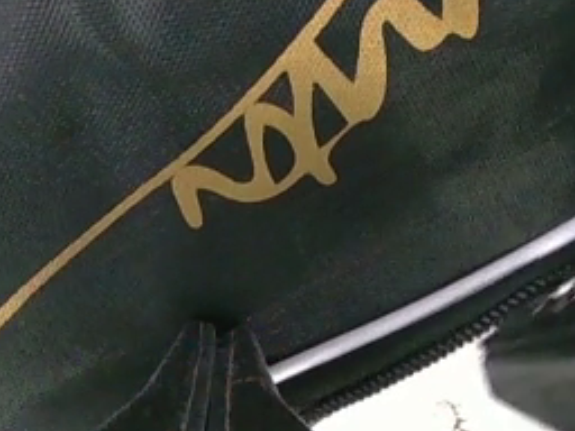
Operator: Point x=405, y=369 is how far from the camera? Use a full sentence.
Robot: The range from the camera to point x=405, y=369 is 6.5 inches.
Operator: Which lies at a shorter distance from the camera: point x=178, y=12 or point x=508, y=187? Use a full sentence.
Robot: Between point x=178, y=12 and point x=508, y=187, the one that comes first in depth is point x=178, y=12.
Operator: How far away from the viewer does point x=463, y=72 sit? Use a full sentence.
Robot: Relative to the camera, point x=463, y=72 sits at a depth of 4.7 inches.
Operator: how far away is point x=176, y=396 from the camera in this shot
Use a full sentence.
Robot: Point x=176, y=396 appears at a camera distance of 4.2 inches.
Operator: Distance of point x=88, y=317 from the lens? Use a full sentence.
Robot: From the viewpoint of this photo, point x=88, y=317 is 5.3 inches away.
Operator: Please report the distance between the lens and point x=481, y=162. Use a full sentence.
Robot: Point x=481, y=162 lies at roughly 5.3 inches from the camera.
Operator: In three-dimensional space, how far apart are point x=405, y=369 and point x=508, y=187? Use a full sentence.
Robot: As the crow flies, point x=405, y=369 to point x=508, y=187 is 1.7 inches.
